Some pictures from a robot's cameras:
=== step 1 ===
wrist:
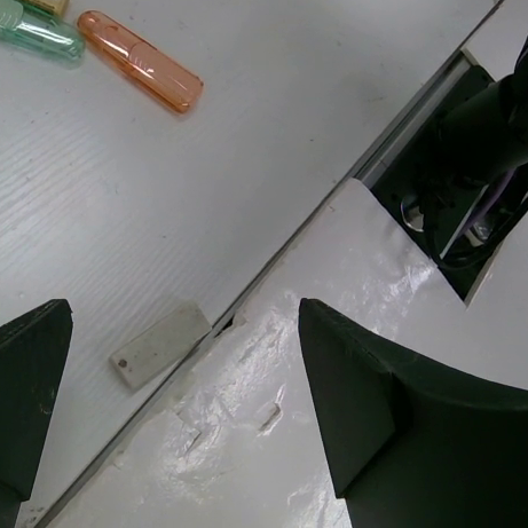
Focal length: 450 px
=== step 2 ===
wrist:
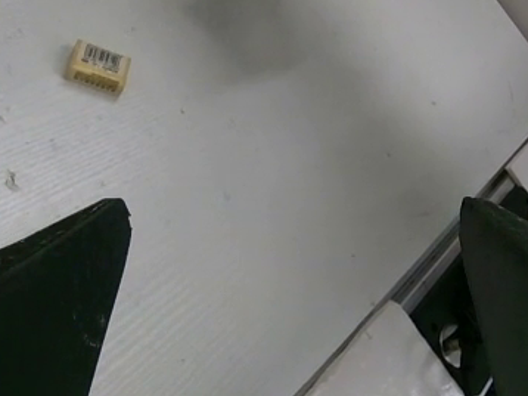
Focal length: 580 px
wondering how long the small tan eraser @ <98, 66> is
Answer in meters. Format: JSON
{"value_m": 0.032}
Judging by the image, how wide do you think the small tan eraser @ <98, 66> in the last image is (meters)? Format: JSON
{"value_m": 0.022}
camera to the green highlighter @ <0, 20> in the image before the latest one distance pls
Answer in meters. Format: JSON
{"value_m": 0.245}
